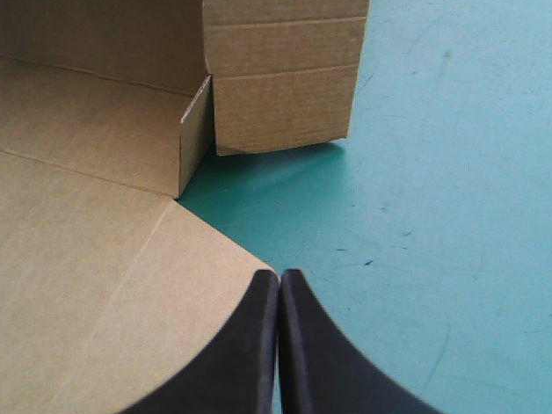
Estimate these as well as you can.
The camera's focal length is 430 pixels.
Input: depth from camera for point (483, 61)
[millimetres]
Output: I'd say 368 millimetres.
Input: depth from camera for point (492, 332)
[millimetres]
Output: I'd say 251 millimetres.
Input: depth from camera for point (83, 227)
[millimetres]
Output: I'd say 298 millimetres.
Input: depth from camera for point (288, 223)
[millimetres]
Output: I'd say 294 millimetres.
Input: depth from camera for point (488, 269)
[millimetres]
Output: I'd say 270 millimetres.
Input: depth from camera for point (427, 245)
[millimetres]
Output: I'd say 280 millimetres.
